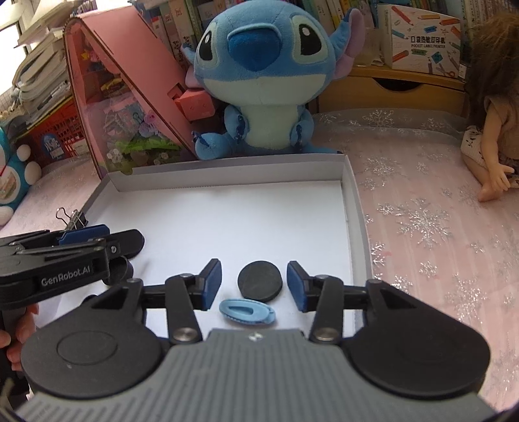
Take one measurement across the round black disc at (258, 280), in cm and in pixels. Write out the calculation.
Actual size ≈ 3.4 cm
Edges: (238, 276), (282, 285)
Size in the image = √((282 - 238)² + (285 - 276)²) = 45 px
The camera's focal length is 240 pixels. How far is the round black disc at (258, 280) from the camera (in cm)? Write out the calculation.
Depth = focal length · actual size / size in the image = 240 · 3.4 / 45 = 18.1 cm
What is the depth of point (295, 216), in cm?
21.8
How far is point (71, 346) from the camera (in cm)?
4.1
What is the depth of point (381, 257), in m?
0.175
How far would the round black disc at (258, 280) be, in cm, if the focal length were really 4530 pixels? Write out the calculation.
Depth = focal length · actual size / size in the image = 4530 · 3.4 / 45 = 342.3 cm
